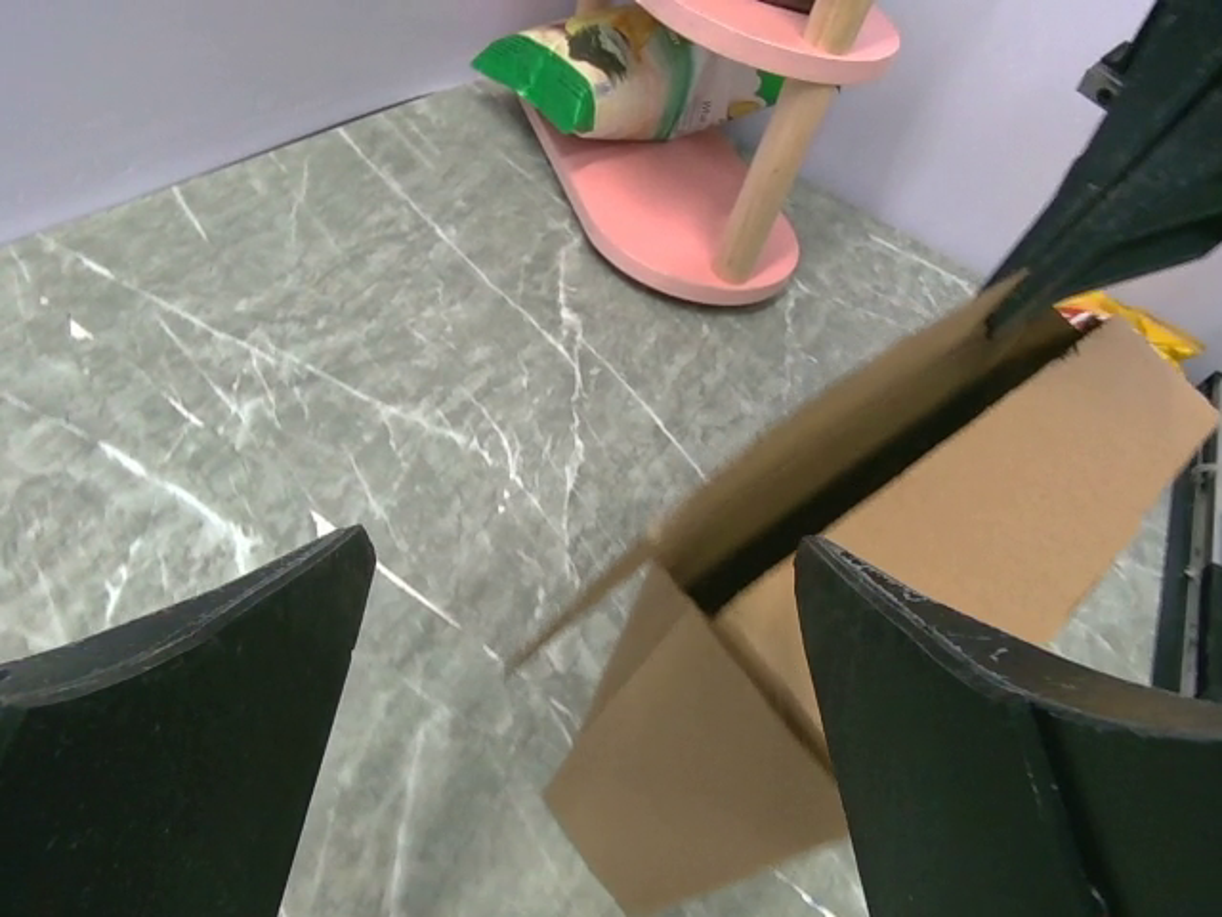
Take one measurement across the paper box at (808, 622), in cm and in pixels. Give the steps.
Real size ≈ 30.3 cm
Endpoints: (575, 843), (1123, 325)
Size in the image = sqrt((1123 - 575)^2 + (843 - 325)^2) = 754 px
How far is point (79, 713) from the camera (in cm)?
7.0
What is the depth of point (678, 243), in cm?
56.8
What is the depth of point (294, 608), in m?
0.12
